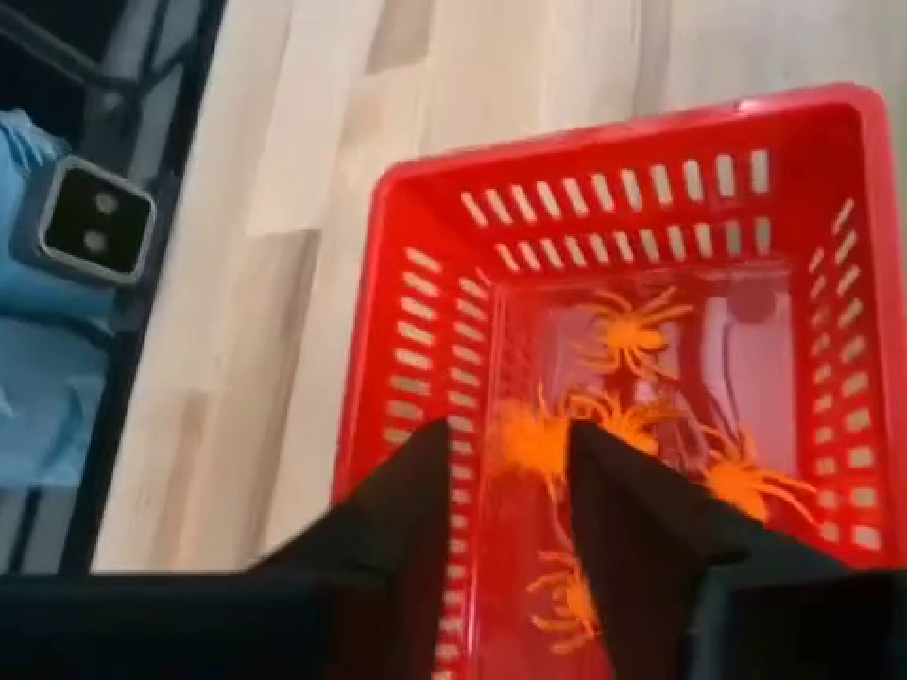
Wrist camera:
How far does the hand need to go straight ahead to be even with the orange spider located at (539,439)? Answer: 6.2 centimetres
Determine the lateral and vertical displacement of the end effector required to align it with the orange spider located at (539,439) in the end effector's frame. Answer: Right 1.3 centimetres, then down 3.5 centimetres
